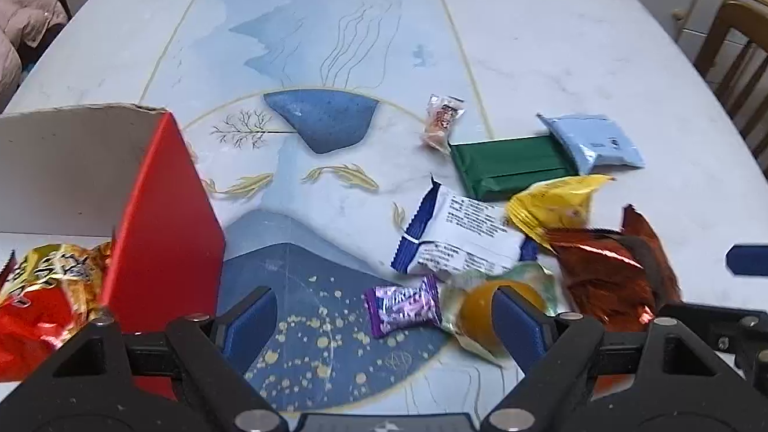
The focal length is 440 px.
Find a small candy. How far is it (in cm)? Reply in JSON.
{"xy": [394, 306], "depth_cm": 22.8}
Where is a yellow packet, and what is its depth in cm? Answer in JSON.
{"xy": [562, 202], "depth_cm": 24.0}
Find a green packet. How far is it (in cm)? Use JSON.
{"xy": [494, 171], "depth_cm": 28.8}
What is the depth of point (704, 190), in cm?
30.4
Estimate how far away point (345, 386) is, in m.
0.208
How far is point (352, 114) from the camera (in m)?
0.329
